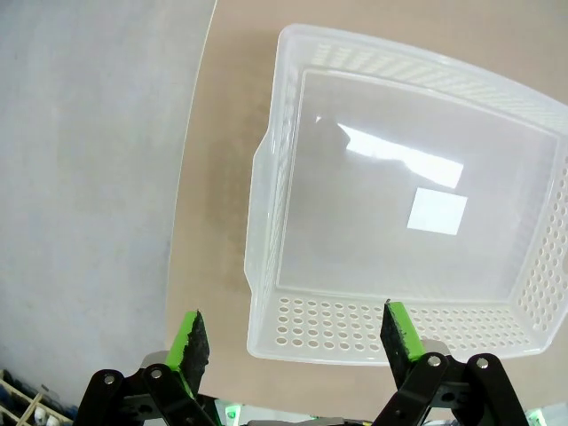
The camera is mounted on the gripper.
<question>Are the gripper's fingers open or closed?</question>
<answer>The gripper's fingers are open, with a gap between them.</answer>
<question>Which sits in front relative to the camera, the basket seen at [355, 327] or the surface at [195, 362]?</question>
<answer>The surface at [195, 362].</answer>
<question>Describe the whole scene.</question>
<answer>A pale, see-through plastic basket with rows of holes in its sides rests on a tan surface. To the left is a plain grey area, and two black gripper fingers with green strips reach in from the bottom. Bright white patches show on the bottom of the basket.</answer>
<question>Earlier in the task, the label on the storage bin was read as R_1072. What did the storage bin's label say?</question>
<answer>R_1072</answer>
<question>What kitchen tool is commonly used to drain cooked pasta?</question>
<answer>A colander</answer>
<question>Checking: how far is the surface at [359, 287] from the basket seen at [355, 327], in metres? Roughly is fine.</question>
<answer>~0.04 m.</answer>
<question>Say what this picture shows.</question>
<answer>A robot gripper is held over a tan surface with a clear-white plastic basket on it.</answer>
